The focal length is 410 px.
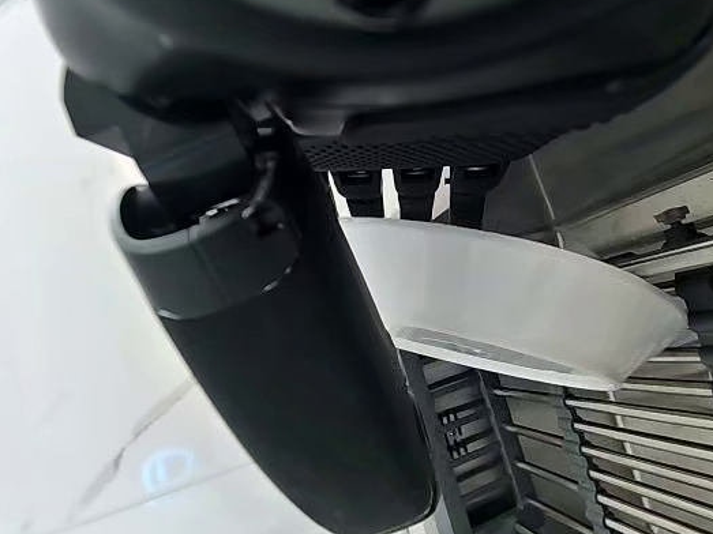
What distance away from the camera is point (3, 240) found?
42.3 centimetres

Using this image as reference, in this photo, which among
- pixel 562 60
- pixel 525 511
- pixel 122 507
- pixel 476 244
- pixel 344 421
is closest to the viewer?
pixel 562 60

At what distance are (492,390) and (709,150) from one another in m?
0.22

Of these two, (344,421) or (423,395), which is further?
(423,395)

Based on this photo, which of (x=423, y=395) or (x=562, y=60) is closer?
(x=562, y=60)

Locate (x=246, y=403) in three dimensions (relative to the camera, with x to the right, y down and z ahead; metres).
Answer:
(-0.018, 0.023, 0.069)

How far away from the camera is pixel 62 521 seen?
0.39m

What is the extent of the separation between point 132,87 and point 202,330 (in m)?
0.03

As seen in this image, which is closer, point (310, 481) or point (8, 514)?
point (310, 481)

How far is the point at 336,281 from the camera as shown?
0.07 metres

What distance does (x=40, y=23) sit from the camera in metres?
0.47

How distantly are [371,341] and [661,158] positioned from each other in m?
0.17

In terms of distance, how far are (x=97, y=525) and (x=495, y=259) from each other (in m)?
0.47

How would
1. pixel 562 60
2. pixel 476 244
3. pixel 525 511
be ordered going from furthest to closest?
pixel 525 511 → pixel 476 244 → pixel 562 60

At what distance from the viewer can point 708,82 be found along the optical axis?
0.15 m

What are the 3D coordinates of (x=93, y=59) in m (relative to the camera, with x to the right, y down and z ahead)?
(-0.030, -0.024, 0.048)

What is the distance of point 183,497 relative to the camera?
412mm

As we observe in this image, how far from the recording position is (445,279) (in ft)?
0.42

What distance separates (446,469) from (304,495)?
0.26 metres

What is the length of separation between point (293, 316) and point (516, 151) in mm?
52

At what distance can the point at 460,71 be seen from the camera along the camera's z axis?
0.05 meters

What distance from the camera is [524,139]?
0.235ft

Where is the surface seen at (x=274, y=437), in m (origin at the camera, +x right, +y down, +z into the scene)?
(-0.014, 0.030, 0.073)
